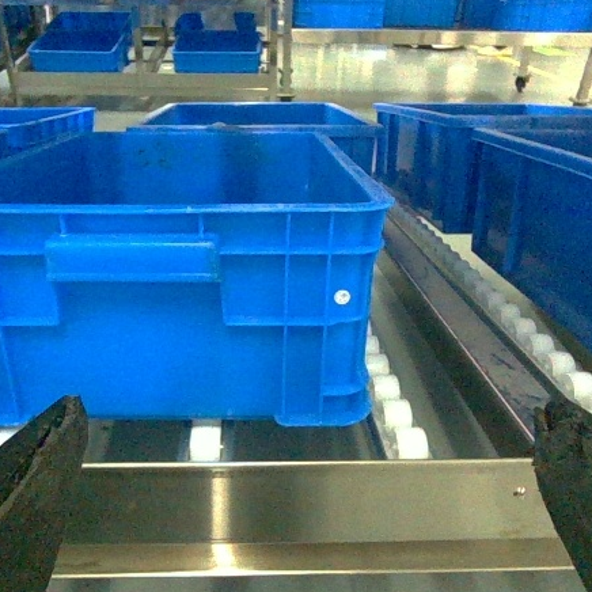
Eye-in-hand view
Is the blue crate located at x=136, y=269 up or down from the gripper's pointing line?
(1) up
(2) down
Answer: 2
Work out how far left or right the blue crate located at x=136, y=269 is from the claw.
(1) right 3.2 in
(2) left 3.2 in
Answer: 2
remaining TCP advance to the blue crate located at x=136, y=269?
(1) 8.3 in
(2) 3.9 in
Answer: 1
